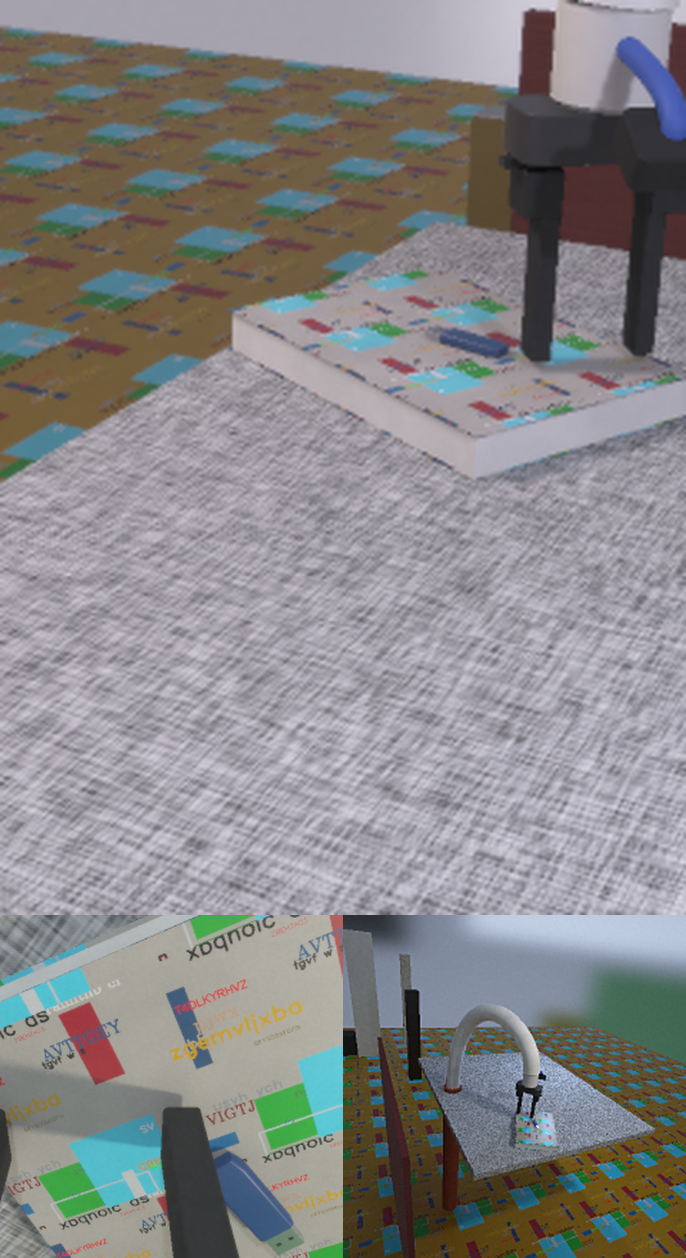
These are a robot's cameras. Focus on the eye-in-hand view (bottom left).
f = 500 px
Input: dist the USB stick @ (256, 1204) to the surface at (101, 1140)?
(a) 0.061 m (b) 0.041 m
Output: a
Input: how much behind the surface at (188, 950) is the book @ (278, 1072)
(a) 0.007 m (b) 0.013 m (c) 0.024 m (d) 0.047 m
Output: c
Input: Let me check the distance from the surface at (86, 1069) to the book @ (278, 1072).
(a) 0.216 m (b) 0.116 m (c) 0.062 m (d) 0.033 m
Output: c
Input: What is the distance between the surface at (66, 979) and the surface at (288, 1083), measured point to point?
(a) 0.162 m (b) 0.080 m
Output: b
